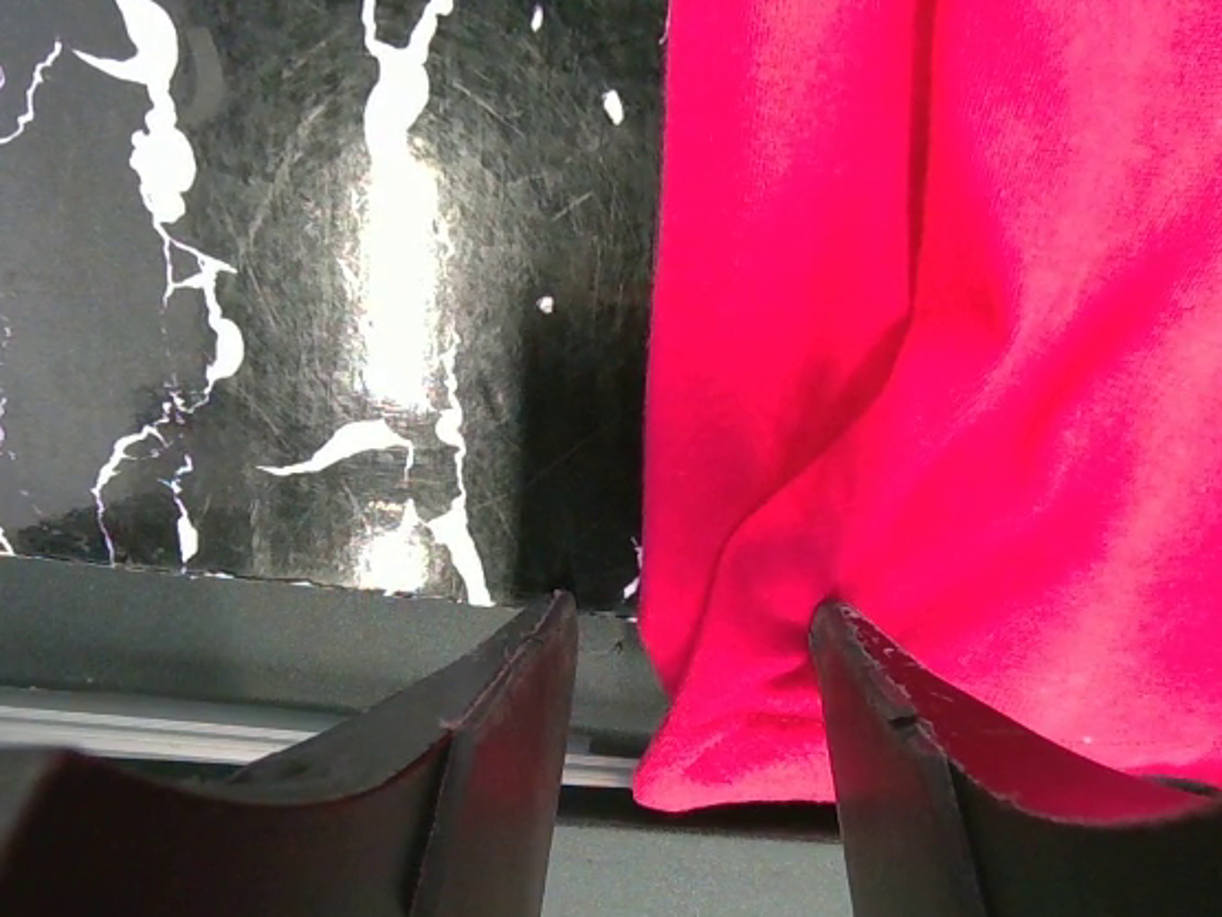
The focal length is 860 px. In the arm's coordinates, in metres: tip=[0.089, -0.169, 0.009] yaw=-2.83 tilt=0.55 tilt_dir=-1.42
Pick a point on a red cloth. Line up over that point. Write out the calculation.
Red cloth: at (1027, 355)
Spot straight below the gripper: (695, 629)
Gap right in the picture ≈ 0.051 m
Gap up in the picture ≈ 0.049 m
Picture right, in the arm's axes = (cos(yaw), sin(yaw)) = (cos(-2.83), sin(-2.83)) = (-0.952, -0.307)
Picture up, in the arm's axes = (-sin(yaw), cos(yaw)) = (0.307, -0.952)
Move = gap right · picture right + gap up · picture up = 0.051 · (-0.952, -0.307) + 0.049 · (0.307, -0.952) = (-0.034, -0.062) m
New position = tip + move = (0.089, -0.169) + (-0.034, -0.062) = (0.055, -0.231) m
Distance to move = √((-0.034)² + (-0.062)²) = 0.071 m
Already lined up (within 0.02 m)? 0.071 ≥ 0.02, so no
